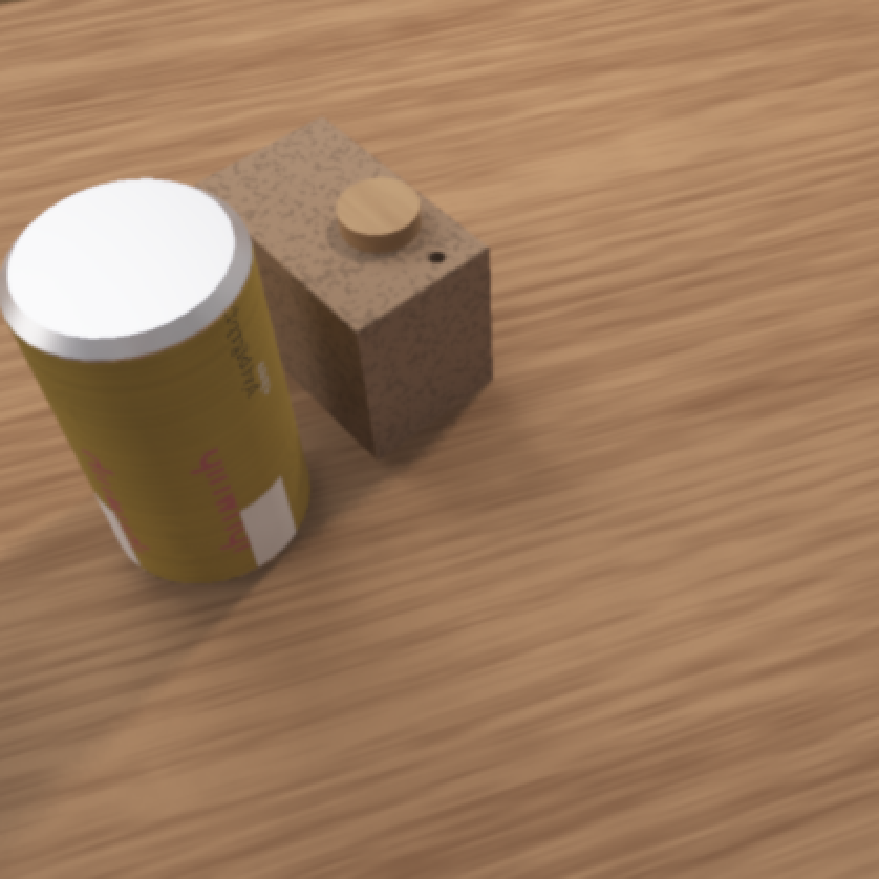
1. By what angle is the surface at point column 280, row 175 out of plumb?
about 90°
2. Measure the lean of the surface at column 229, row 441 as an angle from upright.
about 0°
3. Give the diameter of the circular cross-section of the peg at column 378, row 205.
about 1.1 inches
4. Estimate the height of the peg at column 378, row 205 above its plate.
about 0.3 inches
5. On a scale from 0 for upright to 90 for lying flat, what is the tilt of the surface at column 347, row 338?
about 1°
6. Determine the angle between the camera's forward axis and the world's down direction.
about 36°
